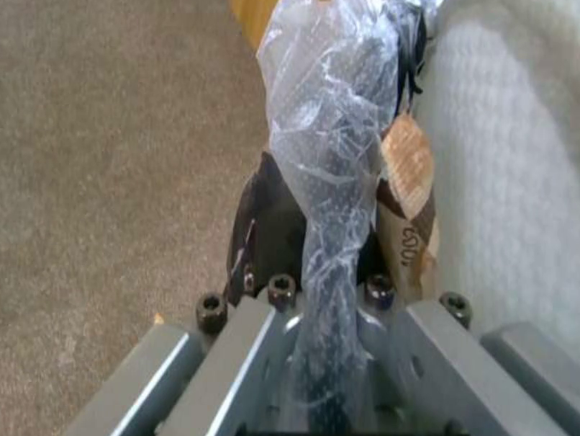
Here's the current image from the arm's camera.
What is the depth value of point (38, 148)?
Depth: 46.5 cm.

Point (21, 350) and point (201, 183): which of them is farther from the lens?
My answer is point (201, 183).

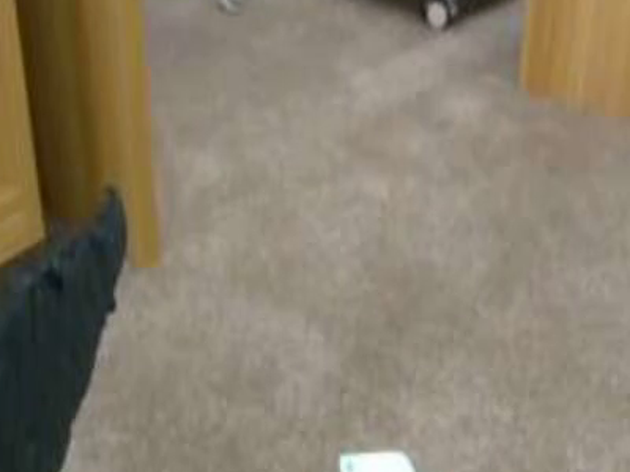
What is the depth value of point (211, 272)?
Depth: 81.8 cm.

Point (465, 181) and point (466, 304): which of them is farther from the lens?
My answer is point (465, 181).

